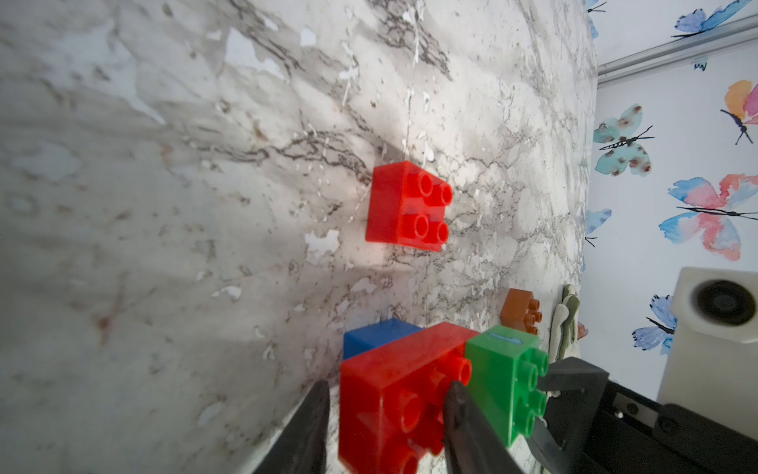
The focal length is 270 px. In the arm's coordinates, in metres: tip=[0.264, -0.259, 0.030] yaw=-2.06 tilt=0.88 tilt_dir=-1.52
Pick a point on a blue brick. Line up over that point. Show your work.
Blue brick: at (361, 339)
Where the gripper would land: (345, 369)
Offset right in the image ≈ -0.002 m
Offset up in the image ≈ 0.016 m
Image right, in the arm's axes = (cos(yaw), sin(yaw)) = (cos(-2.06), sin(-2.06)) = (-0.470, -0.883)
Image up, in the arm's axes = (-sin(yaw), cos(yaw)) = (0.883, -0.470)
Move = offset right * image right + offset up * image up = -0.002 * (-0.470, -0.883) + 0.016 * (0.883, -0.470) = (0.015, -0.006) m
Target = tip + move = (0.264, -0.259) + (0.015, -0.006) = (0.279, -0.265) m
Length of the move = sqrt(0.015^2 + (-0.006)^2) = 0.016 m
Lined up before moving (within 0.02 m)? 0.016 < 0.02, so yes
